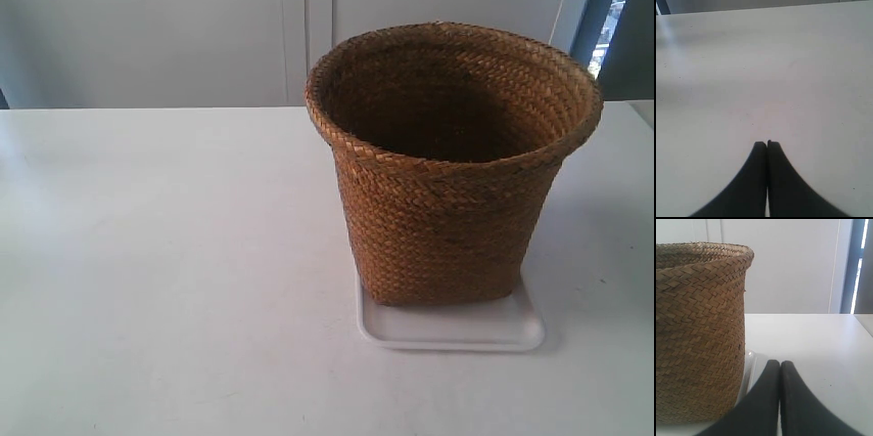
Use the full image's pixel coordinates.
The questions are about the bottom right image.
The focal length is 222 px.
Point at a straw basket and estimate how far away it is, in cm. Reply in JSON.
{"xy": [688, 332], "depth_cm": 25.0}
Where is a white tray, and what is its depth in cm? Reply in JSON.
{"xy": [750, 365], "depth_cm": 47.3}
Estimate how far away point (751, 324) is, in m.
0.679
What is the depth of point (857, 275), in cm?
102.2
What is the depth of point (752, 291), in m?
1.109
